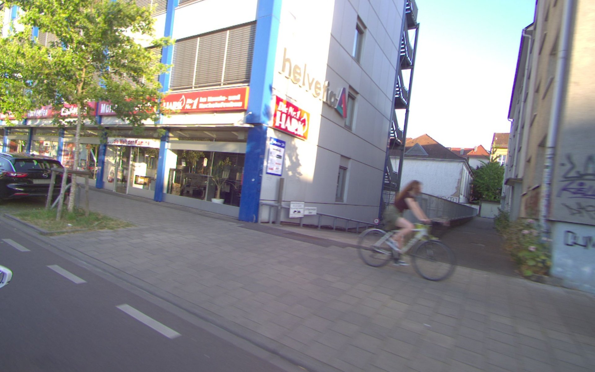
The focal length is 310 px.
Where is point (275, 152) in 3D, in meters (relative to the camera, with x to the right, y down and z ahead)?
(-0.81, -1.39, 10.43)

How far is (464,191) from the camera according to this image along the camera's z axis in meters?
56.6

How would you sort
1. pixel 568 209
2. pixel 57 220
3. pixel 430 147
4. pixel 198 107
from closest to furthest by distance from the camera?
pixel 568 209 < pixel 57 220 < pixel 198 107 < pixel 430 147

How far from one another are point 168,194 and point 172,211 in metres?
2.22

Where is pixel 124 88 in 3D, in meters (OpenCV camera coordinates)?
(-4.57, -2.66, 8.02)

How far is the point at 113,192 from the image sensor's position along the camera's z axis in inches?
588

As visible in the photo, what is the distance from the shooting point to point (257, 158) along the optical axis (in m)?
9.83

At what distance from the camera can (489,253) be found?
29.9 feet

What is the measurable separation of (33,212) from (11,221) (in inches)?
35.0

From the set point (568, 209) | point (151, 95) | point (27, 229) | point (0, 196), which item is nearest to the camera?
point (568, 209)

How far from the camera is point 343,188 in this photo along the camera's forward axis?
16070mm

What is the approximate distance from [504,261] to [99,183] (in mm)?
17458

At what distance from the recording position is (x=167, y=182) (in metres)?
13.0

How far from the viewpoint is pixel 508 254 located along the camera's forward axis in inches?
371

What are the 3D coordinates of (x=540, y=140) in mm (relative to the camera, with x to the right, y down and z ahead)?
(7441, -1605, 9425)

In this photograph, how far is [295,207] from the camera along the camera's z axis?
11.3m

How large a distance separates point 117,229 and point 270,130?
526 cm

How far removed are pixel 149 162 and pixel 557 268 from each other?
17371mm

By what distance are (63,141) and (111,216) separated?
44.2 feet

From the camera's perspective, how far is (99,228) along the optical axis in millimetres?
6981

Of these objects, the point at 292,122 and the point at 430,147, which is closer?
the point at 292,122

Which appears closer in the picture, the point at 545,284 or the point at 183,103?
the point at 545,284
